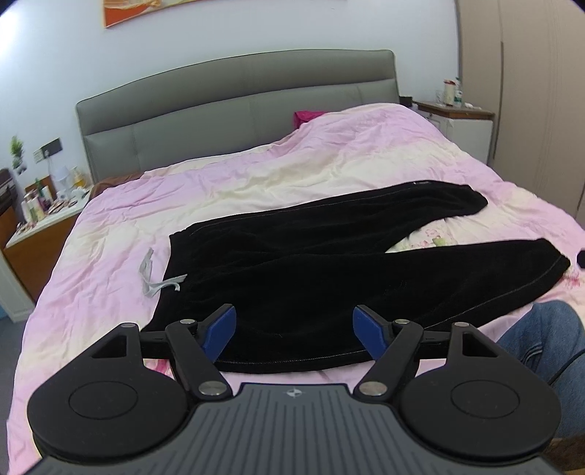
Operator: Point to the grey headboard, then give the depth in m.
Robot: column 238, row 106, 1.210 m
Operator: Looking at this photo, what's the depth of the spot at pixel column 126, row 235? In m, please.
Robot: 0.691 m
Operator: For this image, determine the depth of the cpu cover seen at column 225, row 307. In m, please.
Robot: not visible
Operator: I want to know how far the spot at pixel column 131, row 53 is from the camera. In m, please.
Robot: 1.003 m
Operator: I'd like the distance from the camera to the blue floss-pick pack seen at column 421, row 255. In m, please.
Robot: not visible
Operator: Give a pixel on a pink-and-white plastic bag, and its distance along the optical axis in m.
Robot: no pink-and-white plastic bag in this image
